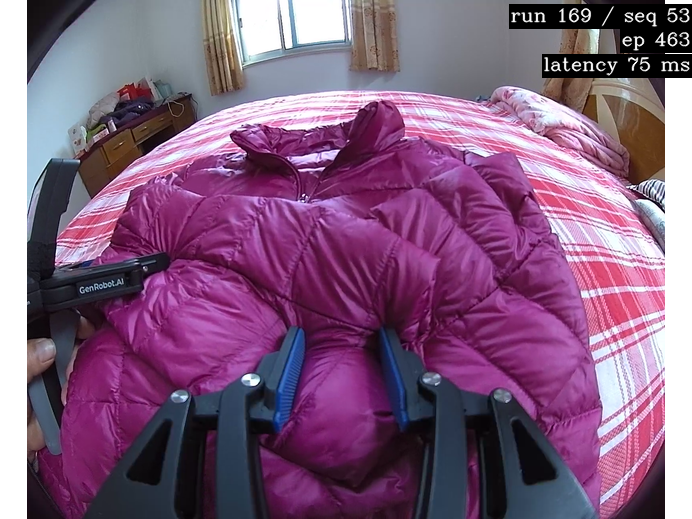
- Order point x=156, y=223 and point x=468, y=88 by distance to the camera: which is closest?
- point x=156, y=223
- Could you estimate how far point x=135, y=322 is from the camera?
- roughly 0.115 m
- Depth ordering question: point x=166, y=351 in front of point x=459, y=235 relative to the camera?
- yes
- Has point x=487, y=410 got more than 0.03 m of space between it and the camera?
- yes
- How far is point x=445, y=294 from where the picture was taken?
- roughly 0.119 m
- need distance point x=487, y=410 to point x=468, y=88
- roughly 2.171 m
